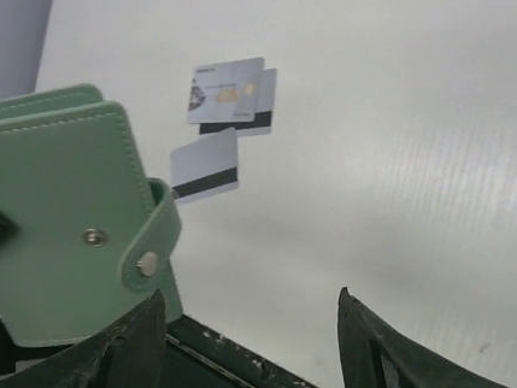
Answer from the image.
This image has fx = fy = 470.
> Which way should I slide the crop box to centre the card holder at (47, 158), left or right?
Left
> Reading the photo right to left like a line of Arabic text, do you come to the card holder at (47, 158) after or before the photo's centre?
After
